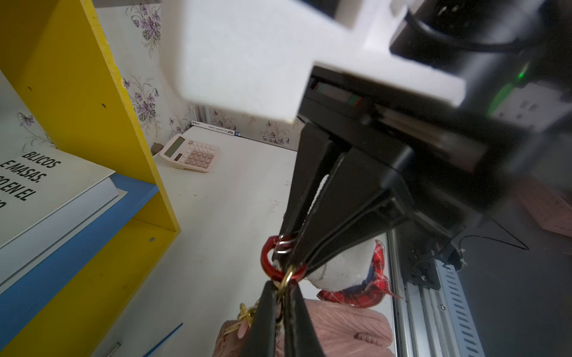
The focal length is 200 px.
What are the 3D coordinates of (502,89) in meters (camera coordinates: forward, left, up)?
(0.075, -0.083, 0.030)

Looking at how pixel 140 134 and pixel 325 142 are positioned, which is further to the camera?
pixel 140 134

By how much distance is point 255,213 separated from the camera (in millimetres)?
503

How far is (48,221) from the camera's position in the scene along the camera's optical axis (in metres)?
0.24

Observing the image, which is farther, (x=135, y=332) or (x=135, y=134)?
(x=135, y=332)

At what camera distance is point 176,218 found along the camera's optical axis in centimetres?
47.1

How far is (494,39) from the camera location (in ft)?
0.24

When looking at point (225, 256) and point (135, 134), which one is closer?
point (135, 134)

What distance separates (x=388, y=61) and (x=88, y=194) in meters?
0.38

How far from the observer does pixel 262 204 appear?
1.728 feet

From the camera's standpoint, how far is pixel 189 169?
23.37 inches

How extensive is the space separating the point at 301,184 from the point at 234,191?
470 millimetres

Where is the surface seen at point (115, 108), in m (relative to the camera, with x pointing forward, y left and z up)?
(0.267, 0.223, 0.084)

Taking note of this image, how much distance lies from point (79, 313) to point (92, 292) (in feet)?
0.10

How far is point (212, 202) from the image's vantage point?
514 mm

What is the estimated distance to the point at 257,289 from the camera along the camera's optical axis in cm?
37.7

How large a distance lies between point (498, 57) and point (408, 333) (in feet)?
1.42
